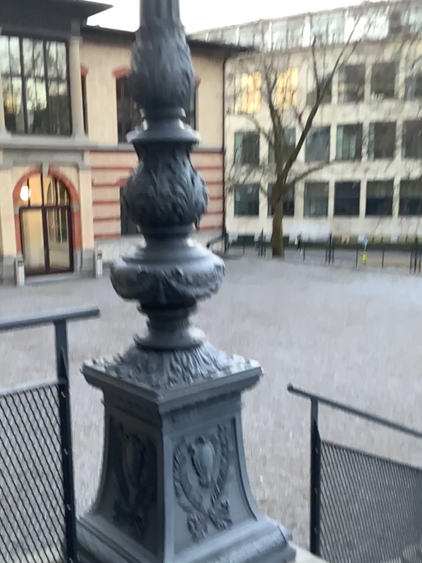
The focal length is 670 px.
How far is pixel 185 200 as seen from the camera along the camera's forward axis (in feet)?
7.04

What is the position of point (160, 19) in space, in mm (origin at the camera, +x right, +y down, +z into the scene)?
(-158, -807, 2111)

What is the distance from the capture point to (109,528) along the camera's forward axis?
234 cm

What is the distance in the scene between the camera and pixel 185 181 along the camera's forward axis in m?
2.16

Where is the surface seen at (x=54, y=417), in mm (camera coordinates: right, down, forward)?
(-496, 431, 2105)

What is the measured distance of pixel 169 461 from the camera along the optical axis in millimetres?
2209

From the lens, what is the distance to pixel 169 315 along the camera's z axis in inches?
86.6

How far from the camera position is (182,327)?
88.5 inches

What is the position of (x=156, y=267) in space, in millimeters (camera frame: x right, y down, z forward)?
(-173, -45, 2151)

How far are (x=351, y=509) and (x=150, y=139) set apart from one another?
197 cm

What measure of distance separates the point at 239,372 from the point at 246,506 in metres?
0.54

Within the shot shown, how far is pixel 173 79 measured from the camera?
2.14 m

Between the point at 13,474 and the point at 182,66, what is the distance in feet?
4.53

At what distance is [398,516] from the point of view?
339 centimetres

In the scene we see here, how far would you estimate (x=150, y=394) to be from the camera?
2.10 meters
